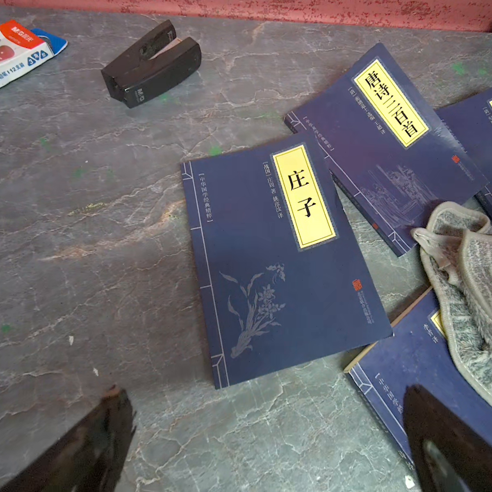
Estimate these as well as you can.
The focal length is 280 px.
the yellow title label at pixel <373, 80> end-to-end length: 9.2 cm
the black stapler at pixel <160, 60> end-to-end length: 10.3 cm
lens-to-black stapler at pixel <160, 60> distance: 28.4 cm
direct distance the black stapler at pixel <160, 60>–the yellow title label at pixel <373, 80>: 22.9 cm
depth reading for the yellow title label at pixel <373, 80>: 30.5 cm
